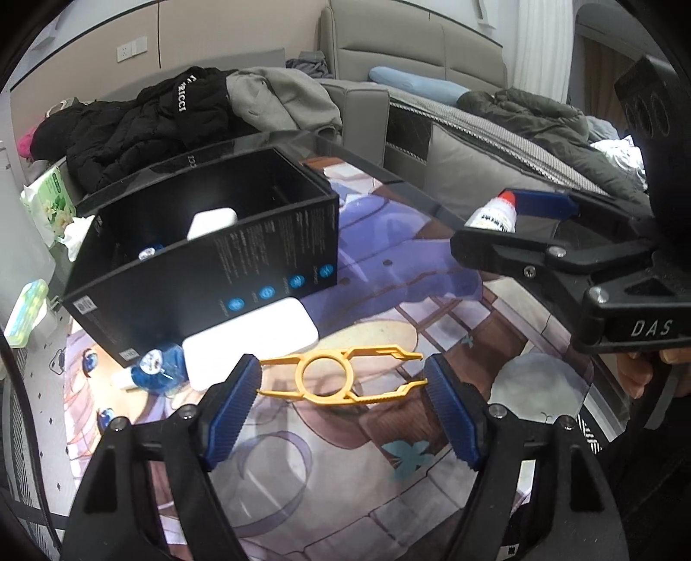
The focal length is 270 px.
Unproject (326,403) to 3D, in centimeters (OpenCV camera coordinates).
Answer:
(-0.7, 5.0, 10.6)

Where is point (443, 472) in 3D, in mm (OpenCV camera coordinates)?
(53, 99, 108)

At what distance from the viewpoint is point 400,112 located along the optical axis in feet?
2.891

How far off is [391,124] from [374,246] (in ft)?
3.247

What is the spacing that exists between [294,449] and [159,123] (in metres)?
0.934

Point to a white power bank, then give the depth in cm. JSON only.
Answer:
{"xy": [250, 341], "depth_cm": 15.5}

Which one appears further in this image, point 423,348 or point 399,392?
point 423,348

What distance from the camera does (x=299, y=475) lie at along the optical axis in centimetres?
10.8

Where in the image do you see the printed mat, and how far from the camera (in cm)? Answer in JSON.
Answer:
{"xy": [388, 496], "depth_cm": 10.1}

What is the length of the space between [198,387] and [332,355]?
0.084m

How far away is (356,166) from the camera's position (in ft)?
1.210

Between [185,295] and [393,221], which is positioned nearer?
[185,295]

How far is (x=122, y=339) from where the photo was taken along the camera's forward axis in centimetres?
12.0

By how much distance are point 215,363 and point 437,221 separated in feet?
0.811

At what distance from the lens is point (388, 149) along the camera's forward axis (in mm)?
1025

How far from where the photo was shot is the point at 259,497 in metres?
0.097

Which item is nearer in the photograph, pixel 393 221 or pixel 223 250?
pixel 223 250

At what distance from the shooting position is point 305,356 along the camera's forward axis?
12.2 cm

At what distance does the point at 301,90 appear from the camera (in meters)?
0.702
